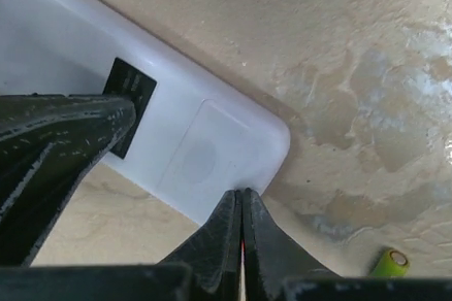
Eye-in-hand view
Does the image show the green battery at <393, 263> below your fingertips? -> yes
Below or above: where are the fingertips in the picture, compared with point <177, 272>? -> above
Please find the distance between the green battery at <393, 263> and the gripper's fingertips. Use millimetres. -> 64
